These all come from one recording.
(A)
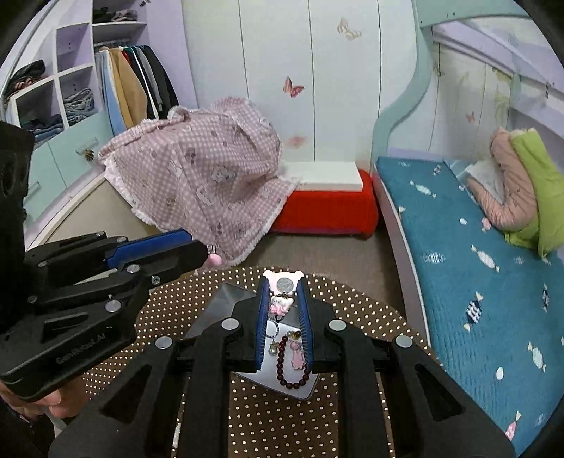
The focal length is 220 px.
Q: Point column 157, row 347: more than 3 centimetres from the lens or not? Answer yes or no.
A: yes
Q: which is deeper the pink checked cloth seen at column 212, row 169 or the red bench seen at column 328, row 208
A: The red bench, by depth.
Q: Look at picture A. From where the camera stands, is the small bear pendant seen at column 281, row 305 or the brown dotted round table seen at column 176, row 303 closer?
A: The small bear pendant is closer.
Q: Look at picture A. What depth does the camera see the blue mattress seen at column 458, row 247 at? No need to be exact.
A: Depth: 66 centimetres.
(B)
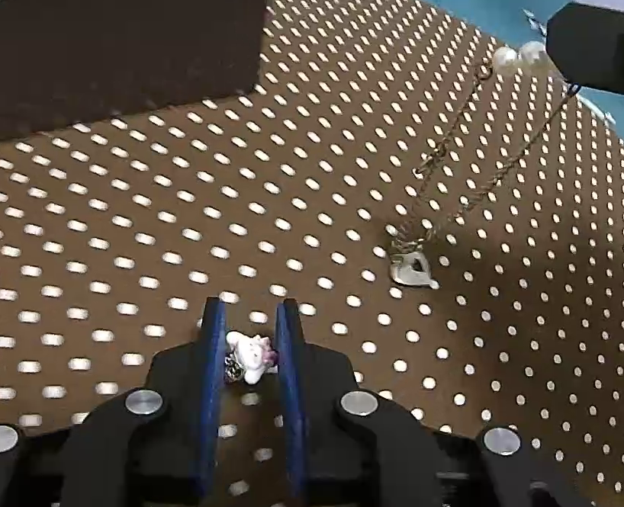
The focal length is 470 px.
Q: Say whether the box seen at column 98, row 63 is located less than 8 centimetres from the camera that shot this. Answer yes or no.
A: no
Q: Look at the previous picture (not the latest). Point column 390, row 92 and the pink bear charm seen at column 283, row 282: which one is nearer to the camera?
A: The pink bear charm seen at column 283, row 282, by the look of it.
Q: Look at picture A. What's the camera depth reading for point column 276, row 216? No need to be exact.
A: 118 centimetres.
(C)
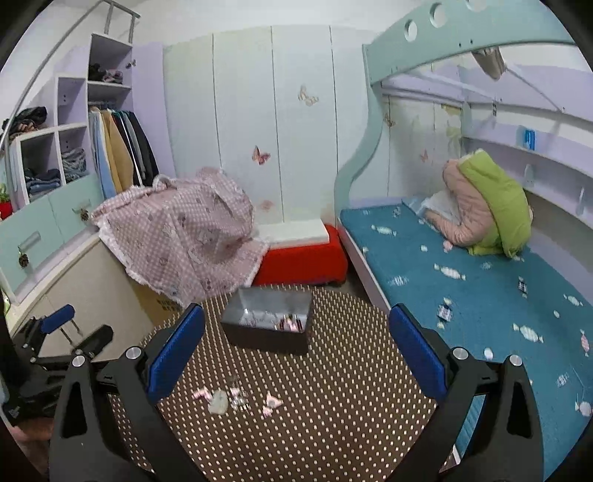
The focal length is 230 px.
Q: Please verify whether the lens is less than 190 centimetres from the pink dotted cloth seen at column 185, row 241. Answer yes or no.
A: yes
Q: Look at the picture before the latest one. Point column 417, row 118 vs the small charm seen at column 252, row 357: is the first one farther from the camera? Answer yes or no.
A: yes
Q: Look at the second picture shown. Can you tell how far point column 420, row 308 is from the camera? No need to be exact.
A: Estimated at 16 centimetres.
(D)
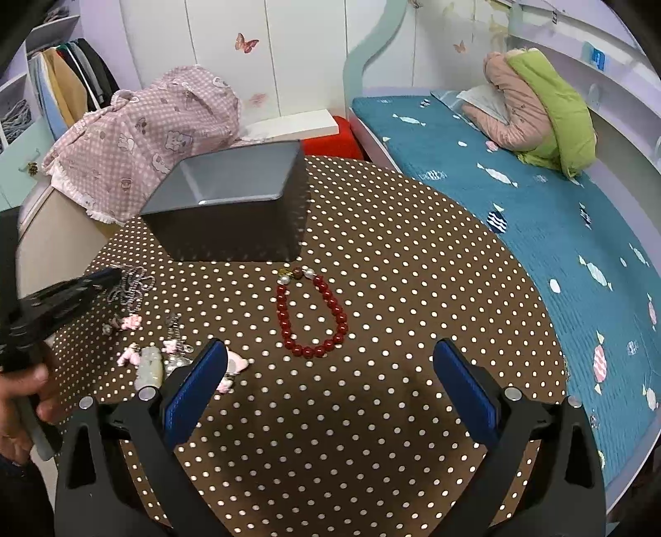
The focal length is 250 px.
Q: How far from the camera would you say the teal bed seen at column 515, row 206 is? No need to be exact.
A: Around 64 centimetres.
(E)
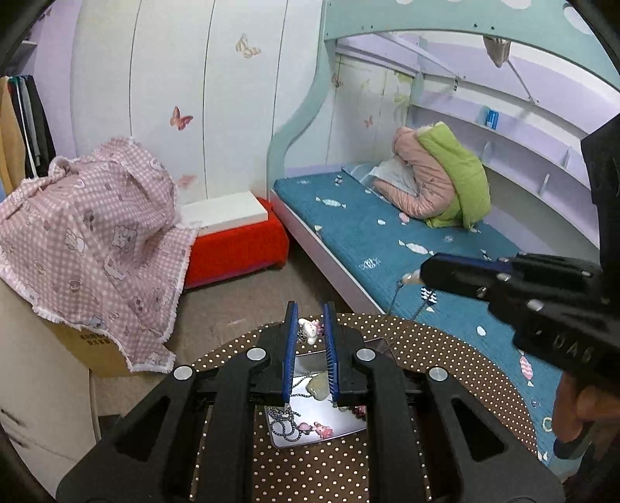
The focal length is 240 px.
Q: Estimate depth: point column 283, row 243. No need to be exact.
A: 131 centimetres, roughly.
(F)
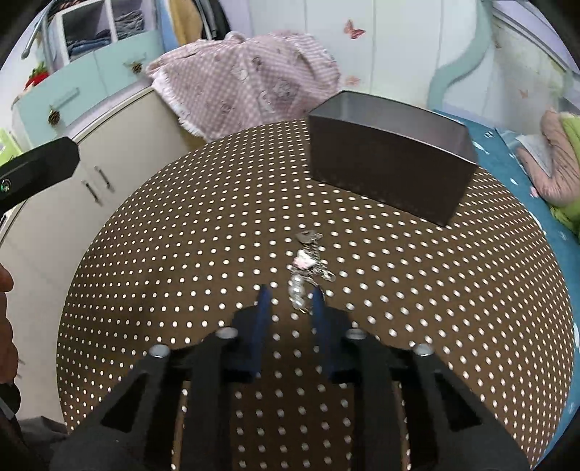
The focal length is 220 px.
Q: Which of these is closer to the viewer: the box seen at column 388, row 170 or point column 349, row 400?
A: The closer one is point column 349, row 400.
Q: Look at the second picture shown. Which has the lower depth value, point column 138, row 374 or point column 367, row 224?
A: It looks like point column 138, row 374 is nearer.
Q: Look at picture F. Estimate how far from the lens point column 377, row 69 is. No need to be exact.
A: I'd estimate 99 centimetres.
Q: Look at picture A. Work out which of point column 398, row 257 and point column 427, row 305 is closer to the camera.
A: Point column 427, row 305 is the nearer one.
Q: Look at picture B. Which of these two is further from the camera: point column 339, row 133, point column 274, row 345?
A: Point column 339, row 133, I'd say.
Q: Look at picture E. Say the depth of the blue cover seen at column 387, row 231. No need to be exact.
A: Estimated at 109 centimetres.
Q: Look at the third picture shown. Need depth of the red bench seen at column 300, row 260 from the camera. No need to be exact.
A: The camera is 141 centimetres from the red bench seen at column 300, row 260.
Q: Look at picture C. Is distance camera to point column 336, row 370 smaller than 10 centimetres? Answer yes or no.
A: no
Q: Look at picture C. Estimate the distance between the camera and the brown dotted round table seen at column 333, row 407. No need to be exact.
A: 26 centimetres, roughly.
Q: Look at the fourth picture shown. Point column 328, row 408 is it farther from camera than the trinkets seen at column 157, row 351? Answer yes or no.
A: no
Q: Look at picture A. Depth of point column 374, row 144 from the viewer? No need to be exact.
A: It's roughly 121 centimetres from the lens.
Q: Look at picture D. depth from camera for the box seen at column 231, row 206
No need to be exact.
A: About 17 centimetres.
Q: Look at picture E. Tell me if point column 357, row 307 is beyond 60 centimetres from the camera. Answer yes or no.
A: yes
